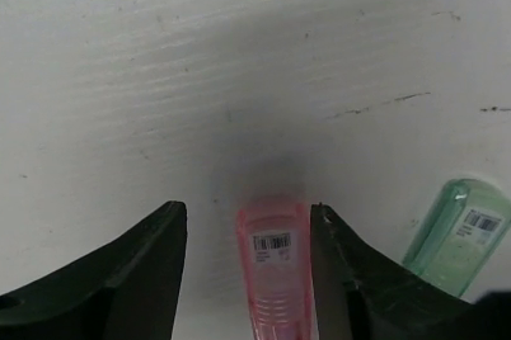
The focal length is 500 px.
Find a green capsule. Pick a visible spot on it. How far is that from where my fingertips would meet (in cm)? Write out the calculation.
Where the fingertips would meet: pixel (245, 214), depth ≈ 14.9 cm
Green capsule: pixel (458, 236), depth ≈ 18.1 cm
Forward = object depth − fingertip depth = 18.1 − 14.9 = 3.2 cm
Right of the fingertips ≈ 7.6 cm
Down from the fingertips ≈ 1.2 cm
Distance = √(forward² + right² + down²) = √(3.2² + 7.6² + 1.2²) = 8.3 cm
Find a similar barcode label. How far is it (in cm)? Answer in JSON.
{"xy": [483, 221], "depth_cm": 17.9}
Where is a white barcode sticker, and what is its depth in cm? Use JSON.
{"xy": [273, 244], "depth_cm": 17.8}
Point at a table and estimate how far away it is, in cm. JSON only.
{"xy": [121, 1], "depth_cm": 15.5}
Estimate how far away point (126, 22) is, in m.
0.158
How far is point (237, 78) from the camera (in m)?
0.167
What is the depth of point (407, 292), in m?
0.081
